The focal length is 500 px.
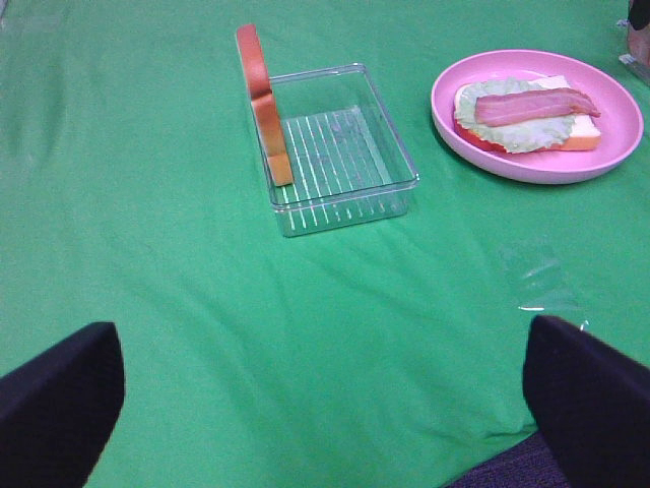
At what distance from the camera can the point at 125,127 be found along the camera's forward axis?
22.56 inches

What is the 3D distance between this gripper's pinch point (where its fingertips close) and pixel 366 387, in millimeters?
264

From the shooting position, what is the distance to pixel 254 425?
1.157 feet

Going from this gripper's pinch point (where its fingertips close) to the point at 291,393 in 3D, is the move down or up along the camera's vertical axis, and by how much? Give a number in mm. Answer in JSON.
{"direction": "down", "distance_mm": 93}

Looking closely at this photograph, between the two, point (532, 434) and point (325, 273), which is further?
point (325, 273)

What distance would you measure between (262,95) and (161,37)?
0.36 meters

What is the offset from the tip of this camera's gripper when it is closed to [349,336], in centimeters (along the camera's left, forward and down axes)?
(-2.1, 27.4, 5.8)

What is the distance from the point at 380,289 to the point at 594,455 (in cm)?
32.8

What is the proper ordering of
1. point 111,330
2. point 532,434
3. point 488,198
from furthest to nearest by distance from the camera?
point 488,198 > point 532,434 > point 111,330

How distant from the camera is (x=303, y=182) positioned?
1.660 ft

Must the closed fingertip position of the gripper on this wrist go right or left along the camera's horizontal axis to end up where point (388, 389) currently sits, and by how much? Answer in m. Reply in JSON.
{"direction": "right", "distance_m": 0.048}

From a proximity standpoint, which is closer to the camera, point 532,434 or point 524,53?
point 532,434

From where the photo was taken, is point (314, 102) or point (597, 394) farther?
point (314, 102)

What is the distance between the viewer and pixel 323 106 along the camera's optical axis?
0.57m

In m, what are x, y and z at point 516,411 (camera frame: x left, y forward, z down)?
(-0.135, 0.354, 0.132)

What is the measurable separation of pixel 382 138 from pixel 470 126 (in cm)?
9.0

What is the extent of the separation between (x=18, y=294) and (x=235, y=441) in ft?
0.77

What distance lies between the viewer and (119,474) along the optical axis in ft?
1.10

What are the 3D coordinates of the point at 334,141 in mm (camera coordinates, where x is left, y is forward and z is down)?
(-13, 544, -87)

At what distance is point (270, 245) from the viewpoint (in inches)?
17.93

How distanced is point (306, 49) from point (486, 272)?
1.307 feet

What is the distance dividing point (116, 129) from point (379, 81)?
1.029 ft

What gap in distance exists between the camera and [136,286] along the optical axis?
1.417 feet

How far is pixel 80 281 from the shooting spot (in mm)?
438

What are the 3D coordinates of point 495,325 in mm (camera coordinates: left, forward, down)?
(-135, 397, 82)

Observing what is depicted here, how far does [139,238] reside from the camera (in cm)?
46.6

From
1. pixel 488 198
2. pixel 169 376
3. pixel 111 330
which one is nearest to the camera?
pixel 111 330
